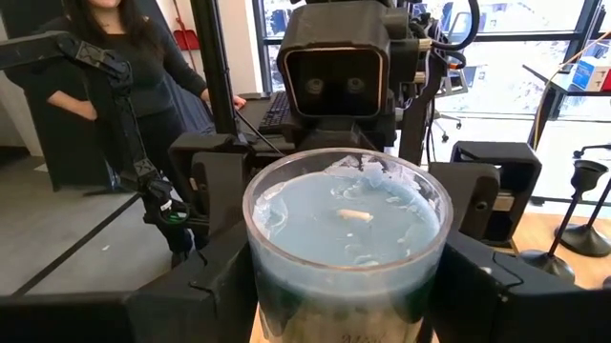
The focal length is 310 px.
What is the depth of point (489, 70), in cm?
321.9
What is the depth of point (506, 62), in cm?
314.4
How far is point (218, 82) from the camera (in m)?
0.558
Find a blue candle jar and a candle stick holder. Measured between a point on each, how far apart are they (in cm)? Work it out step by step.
Blue candle jar: pixel (348, 211), depth: about 8.2 cm
Candle stick holder: pixel (588, 171), depth: about 35.6 cm
Offset across the image: about 31.3 cm
Depth offset = 35.6 - 8.2 = 27.4 cm
Straight-line distance = sqrt(offset across the image^2 + depth offset^2) = sqrt(31.3^2 + 27.4^2) = 41.6 cm
